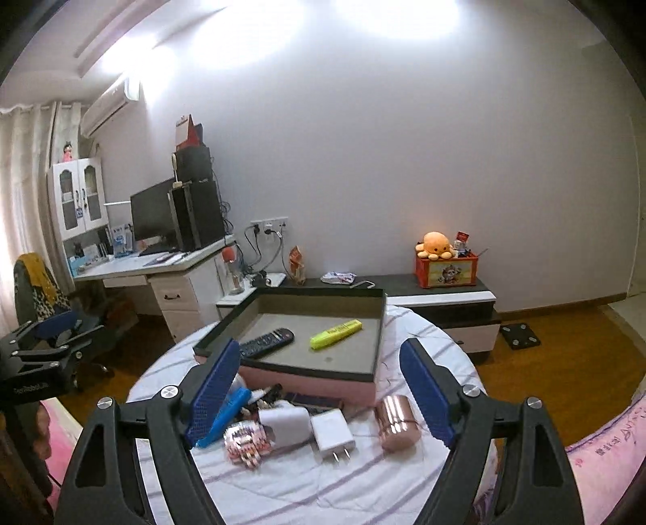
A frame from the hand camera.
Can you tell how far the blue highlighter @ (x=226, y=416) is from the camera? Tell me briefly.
Looks like 10.0 inches.
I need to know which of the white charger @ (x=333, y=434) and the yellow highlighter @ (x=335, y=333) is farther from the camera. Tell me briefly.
It's the yellow highlighter.
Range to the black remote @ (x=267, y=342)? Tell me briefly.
Depth: 16.1 inches.
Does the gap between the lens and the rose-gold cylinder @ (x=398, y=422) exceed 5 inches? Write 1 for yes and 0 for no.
1
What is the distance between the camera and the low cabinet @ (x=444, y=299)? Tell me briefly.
It's 42.4 inches away.
